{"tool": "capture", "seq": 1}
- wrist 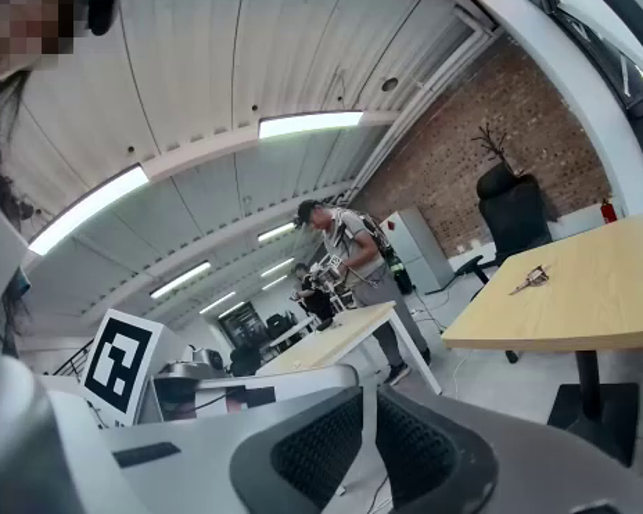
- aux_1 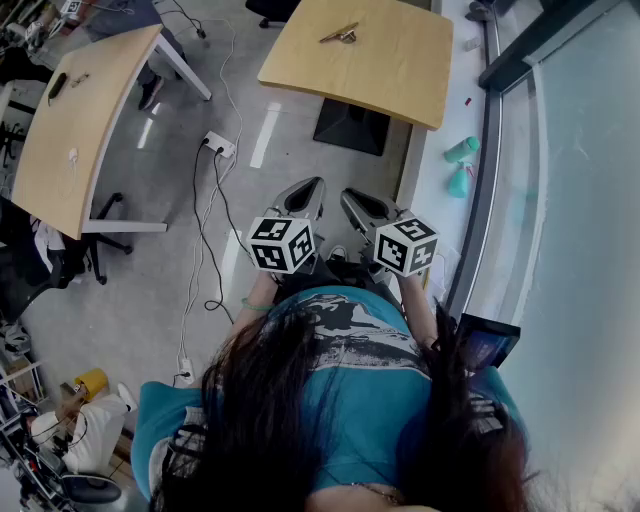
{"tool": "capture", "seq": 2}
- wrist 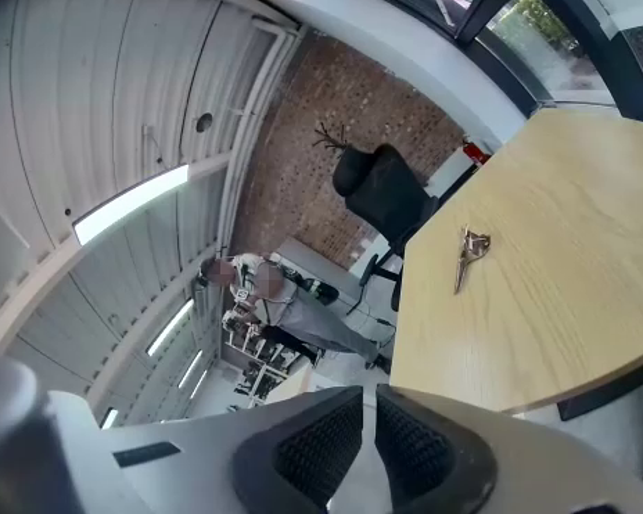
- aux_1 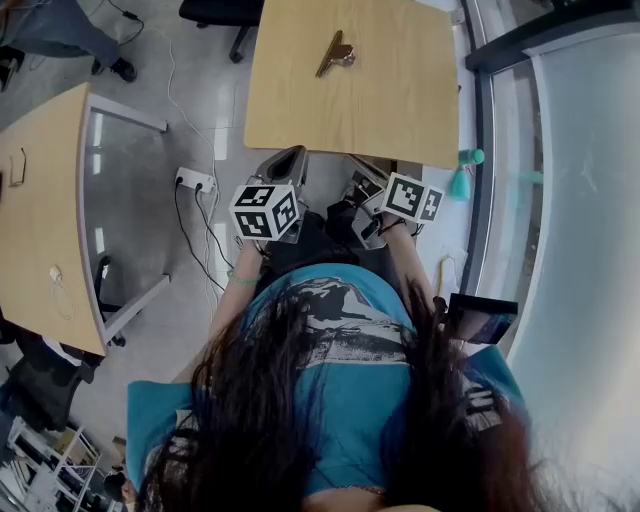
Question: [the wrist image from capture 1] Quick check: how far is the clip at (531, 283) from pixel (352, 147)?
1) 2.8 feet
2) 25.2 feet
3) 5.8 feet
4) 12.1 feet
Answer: 4

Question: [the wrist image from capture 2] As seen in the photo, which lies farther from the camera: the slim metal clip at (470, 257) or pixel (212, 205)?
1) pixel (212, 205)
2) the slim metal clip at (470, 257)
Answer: 1

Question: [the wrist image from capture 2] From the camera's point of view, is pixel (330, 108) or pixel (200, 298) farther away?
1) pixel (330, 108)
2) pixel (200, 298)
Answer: 2

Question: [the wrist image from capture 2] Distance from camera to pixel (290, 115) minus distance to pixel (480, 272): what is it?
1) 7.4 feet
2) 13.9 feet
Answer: 1

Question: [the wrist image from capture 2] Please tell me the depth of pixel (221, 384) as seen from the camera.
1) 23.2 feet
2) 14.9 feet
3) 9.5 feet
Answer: 2

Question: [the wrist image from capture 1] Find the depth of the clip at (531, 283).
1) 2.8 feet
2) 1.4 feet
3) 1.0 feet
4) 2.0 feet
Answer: 2

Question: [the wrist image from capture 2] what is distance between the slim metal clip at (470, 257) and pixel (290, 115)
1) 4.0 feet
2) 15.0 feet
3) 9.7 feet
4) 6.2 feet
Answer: 3

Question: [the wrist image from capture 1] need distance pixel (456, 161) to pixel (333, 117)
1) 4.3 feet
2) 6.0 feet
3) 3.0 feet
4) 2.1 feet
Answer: 2

